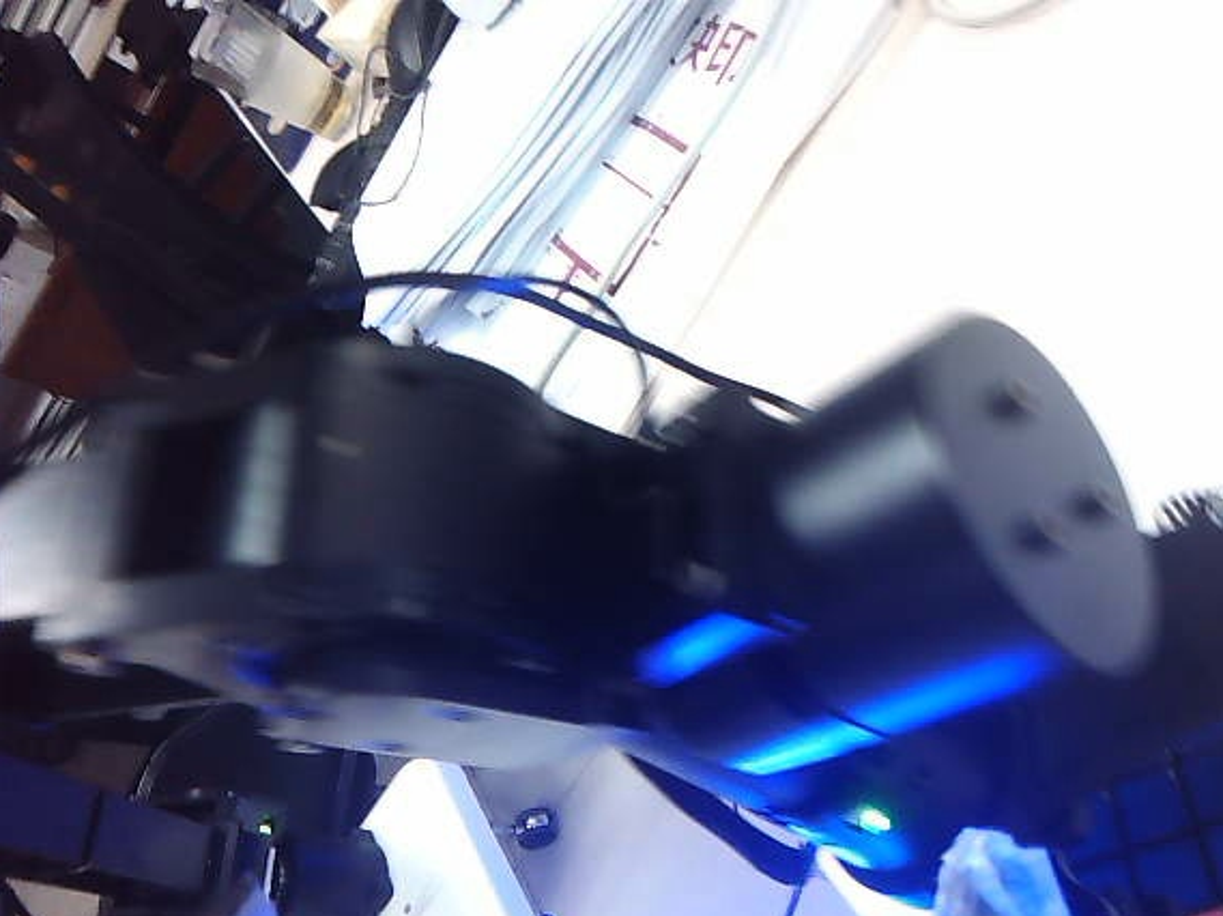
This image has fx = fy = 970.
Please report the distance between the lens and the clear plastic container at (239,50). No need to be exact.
approx. 0.97m
